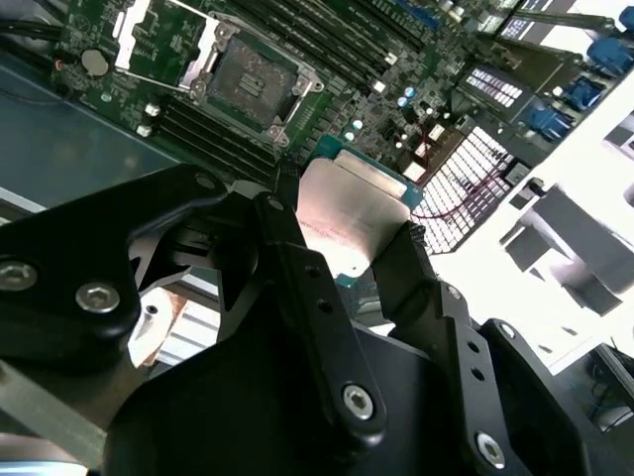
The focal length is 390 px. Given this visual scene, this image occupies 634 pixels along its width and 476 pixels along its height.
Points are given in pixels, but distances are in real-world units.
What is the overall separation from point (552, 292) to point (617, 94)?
346 mm

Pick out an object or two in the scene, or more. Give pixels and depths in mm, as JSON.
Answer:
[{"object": "cpu", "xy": [349, 219], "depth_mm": 147}]

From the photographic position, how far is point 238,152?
13.87 inches

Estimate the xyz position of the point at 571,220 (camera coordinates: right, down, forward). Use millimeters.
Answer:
(234, -14, 356)

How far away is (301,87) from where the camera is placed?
1.051 feet

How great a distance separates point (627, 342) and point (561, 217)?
62.34 inches

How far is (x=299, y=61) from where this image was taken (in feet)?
1.031

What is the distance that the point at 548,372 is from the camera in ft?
0.322

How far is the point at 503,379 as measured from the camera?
0.333 ft

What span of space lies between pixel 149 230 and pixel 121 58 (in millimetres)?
244

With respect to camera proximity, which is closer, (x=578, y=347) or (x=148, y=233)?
(x=148, y=233)

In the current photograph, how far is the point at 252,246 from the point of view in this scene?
4.00 inches

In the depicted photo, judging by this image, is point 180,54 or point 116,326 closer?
point 116,326

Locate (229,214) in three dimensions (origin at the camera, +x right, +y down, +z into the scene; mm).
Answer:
(-23, -6, 105)

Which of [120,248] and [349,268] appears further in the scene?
[349,268]

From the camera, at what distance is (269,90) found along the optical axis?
1.064 feet

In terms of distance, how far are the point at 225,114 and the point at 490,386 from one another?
308 mm

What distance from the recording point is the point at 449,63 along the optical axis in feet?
1.037
